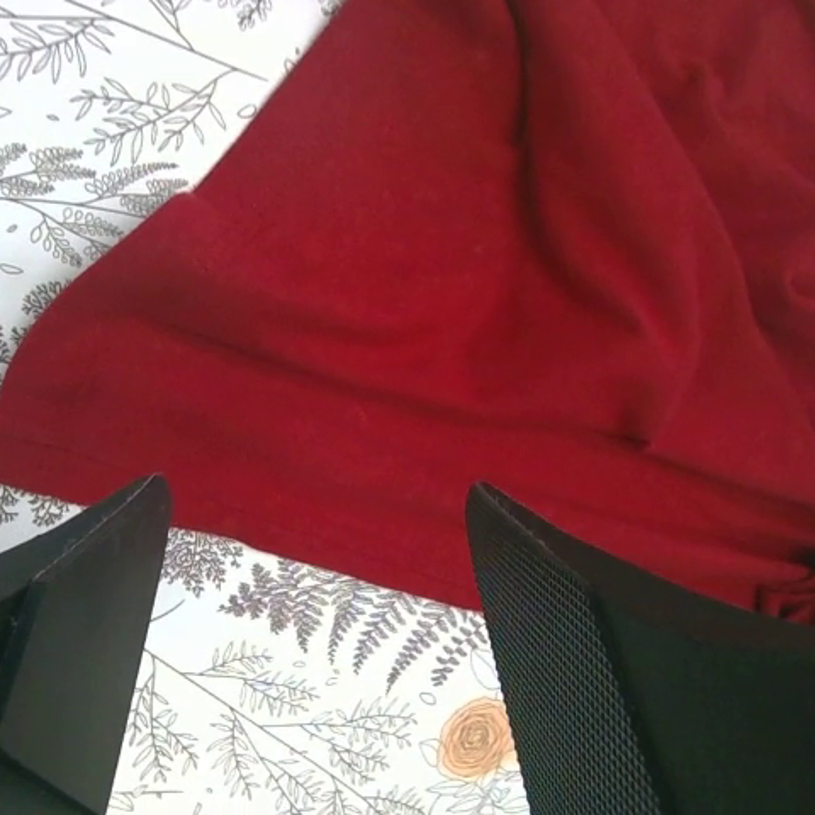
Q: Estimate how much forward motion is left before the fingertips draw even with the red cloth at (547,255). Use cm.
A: 11.7
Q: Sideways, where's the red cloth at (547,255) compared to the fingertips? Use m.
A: right by 0.084
